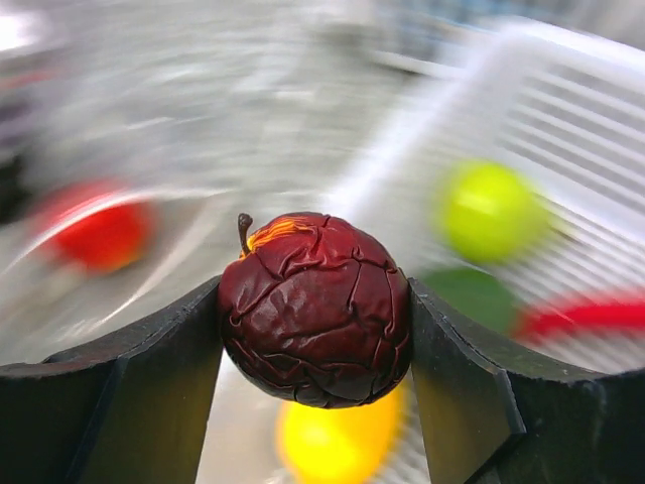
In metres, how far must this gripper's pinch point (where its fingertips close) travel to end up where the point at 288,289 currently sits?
0.032

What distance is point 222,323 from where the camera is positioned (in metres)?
0.124

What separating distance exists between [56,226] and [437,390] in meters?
0.318

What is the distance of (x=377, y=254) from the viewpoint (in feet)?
0.428

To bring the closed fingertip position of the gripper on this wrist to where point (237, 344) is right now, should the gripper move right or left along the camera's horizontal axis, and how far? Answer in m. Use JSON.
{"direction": "left", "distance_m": 0.023}

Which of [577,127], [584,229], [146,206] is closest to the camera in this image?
[577,127]

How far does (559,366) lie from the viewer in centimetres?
7.2

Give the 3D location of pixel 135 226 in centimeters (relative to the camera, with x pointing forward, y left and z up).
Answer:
(33.4, 16.5, 1.1)

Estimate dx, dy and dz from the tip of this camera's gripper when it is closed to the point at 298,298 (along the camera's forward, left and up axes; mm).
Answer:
(-33, 4, 1)

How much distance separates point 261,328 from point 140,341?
3.7cm

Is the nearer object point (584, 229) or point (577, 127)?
point (577, 127)

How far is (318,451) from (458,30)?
1.028 ft

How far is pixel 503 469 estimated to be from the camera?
6.8 cm

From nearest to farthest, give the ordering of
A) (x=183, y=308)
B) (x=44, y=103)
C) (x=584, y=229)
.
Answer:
(x=183, y=308), (x=584, y=229), (x=44, y=103)

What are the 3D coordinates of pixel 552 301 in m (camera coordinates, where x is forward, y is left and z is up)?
(0.286, -0.162, -0.045)

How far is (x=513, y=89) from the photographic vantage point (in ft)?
0.907

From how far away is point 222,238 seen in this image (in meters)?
0.340

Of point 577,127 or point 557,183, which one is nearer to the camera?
point 577,127

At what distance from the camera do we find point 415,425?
0.267 meters

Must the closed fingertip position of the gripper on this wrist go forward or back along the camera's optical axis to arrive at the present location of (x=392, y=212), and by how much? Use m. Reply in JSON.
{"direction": "forward", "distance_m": 0.153}

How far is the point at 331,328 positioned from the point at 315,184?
24.7cm

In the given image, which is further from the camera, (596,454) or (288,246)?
(288,246)

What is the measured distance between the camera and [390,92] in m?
0.378

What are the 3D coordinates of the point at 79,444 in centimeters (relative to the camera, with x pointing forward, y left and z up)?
(6.3, 4.0, -3.3)

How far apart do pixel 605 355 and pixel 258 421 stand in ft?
0.800

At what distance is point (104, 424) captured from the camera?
0.218ft
